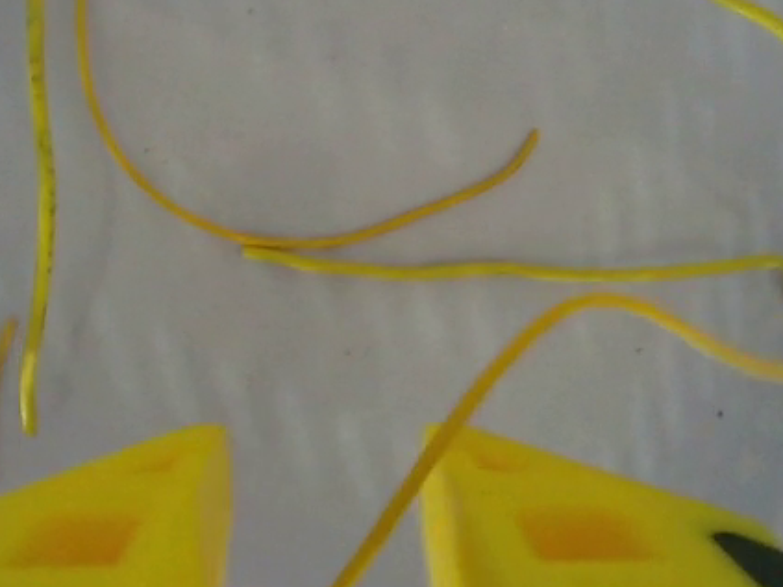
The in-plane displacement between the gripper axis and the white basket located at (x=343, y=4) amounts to 0.005 m to the right and 0.037 m up.
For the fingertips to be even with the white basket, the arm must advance 0.100 m.
